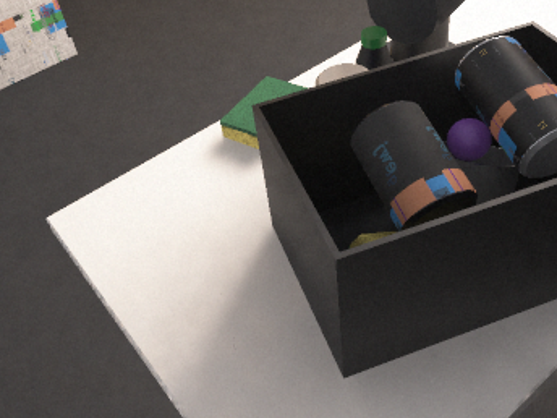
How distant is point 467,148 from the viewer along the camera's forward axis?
55.3 cm

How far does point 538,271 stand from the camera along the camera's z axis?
0.53m

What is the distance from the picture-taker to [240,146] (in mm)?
784

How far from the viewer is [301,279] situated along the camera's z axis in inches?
23.61

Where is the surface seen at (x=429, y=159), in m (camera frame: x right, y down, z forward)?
(0.129, -0.043, 0.517)

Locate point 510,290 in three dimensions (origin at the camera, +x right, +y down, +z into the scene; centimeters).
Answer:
(20.4, 7.1, 54.1)

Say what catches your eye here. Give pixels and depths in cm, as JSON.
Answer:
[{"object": "can", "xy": [522, 107], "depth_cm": 50.6}, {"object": "ball", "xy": [468, 140], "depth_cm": 55.0}]

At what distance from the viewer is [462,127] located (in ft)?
1.82

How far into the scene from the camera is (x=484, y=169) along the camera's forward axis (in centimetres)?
56.3

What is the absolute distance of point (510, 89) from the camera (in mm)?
517

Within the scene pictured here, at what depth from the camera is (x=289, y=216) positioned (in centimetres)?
55.6
